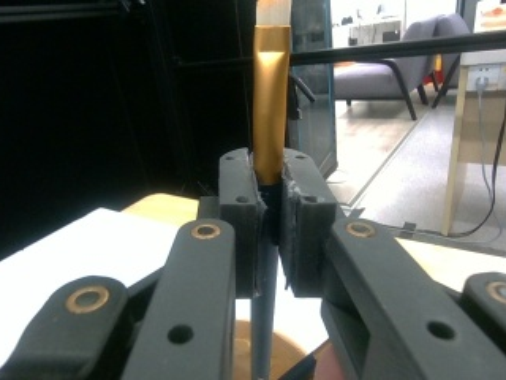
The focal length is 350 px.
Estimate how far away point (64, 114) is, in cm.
117.5
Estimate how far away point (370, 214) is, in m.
1.741
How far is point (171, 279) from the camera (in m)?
0.061
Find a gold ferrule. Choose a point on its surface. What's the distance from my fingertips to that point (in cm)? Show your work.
Where the fingertips would meet: pixel (265, 210), depth ≈ 11.2 cm
Gold ferrule: pixel (269, 43), depth ≈ 10.0 cm
Forward = object depth − fingertip depth = 10.0 − 11.2 = -1.2 cm
Right of the fingertips ≈ 0.0 cm
Down from the fingertips ≈ -4.9 cm
Straight-line distance = √(forward² + right² + down²) = √((-1.2)² + 0.0² + (-4.9)²) = 5.0 cm
